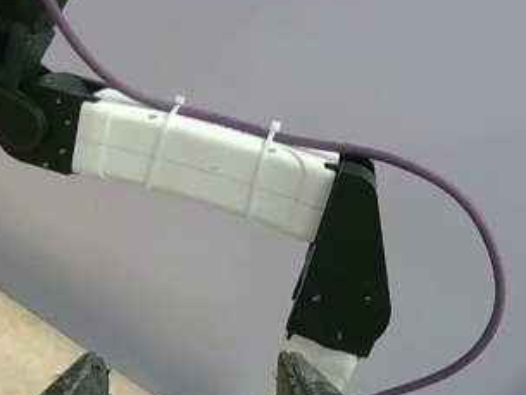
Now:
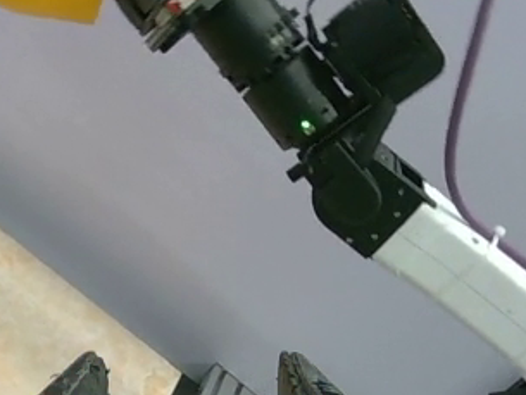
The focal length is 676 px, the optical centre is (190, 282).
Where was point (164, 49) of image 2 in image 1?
moved
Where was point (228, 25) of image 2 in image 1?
moved
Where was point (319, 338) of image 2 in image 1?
hidden
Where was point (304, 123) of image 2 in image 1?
moved
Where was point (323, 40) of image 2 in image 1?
moved
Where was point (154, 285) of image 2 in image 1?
[159, 337]
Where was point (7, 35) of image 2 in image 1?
out of view
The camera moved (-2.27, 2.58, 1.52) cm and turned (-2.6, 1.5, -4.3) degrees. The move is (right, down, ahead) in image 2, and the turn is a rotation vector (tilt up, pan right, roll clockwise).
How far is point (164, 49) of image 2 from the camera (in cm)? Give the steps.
Match in image 1: it moved, so can't triangulate
Depth ≈ 44.7 cm
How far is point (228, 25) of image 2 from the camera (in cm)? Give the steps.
Match in image 1: it moved, so can't triangulate
Depth ≈ 41.6 cm
